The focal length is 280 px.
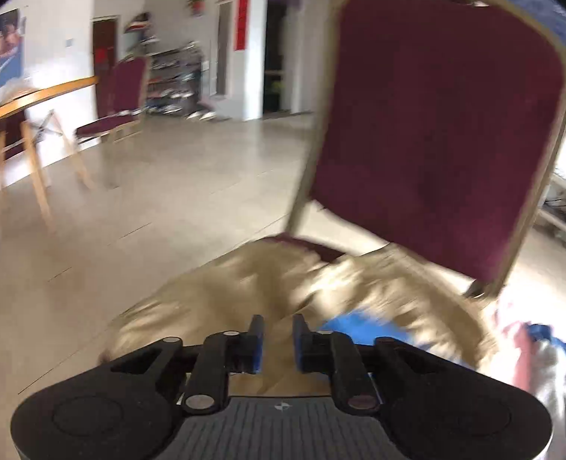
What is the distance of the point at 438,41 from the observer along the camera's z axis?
266 mm

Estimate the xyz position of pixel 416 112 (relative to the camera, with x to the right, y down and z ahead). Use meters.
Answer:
(0.178, -0.162, 0.316)

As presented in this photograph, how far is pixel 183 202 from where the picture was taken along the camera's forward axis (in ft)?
4.707

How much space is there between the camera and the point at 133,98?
5.297 feet

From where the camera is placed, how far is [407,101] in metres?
0.319

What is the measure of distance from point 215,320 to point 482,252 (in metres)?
0.345

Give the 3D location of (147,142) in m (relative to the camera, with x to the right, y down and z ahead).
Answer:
(-1.367, -0.910, 2.458)

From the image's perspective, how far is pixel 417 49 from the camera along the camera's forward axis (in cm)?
28.7

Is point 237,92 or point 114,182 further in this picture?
point 237,92

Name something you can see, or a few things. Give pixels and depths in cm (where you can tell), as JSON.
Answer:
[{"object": "tan garment", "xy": [243, 290], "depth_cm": 29.9}, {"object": "maroon chair", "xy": [430, 134], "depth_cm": 31.3}, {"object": "wooden table", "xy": [27, 103]}]

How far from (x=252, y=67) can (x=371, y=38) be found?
126.85 inches

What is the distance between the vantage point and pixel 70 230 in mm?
1150

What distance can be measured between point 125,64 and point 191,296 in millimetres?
2108

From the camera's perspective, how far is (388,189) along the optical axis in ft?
1.189

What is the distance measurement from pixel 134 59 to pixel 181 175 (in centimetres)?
100.3

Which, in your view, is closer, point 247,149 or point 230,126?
point 247,149

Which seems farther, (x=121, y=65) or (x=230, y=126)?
(x=230, y=126)

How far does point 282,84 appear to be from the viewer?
376.4 cm
